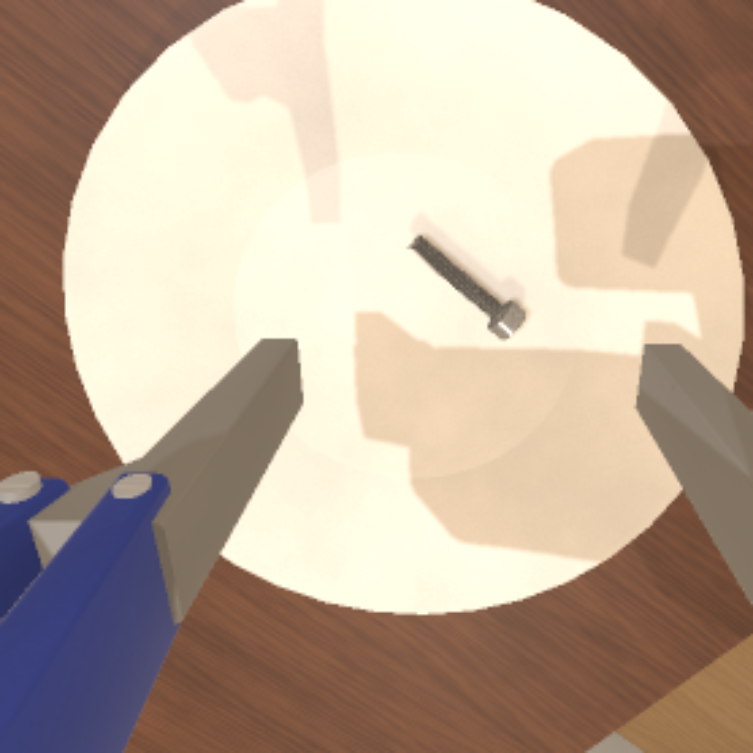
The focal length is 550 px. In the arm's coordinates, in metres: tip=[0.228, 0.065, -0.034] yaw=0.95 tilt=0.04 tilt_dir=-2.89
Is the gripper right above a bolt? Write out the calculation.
Bolt: pixel (475, 291)
Where the gripper would land: (472, 312)
Offset right in the image ≈ 0.001 m
Offset up in the image ≈ 0.009 m
Image right, in the arm's axes = (cos(yaw), sin(yaw)) = (cos(0.95), sin(0.95)) = (0.582, 0.813)
Image up, in the arm's axes = (-sin(yaw), cos(yaw)) = (-0.813, 0.582)
Move = offset right × image right + offset up × image up = 0.001 × (0.582, 0.813) + 0.009 × (-0.813, 0.582) = (-0.007, 0.006) m
New position = tip + move = (0.228, 0.065) + (-0.007, 0.006) = (0.221, 0.071) m
Length of the move = √((-0.007)² + 0.006²) = 0.009 m
Lined up (within 0.02 m)? 0.009 < 0.02, so yes
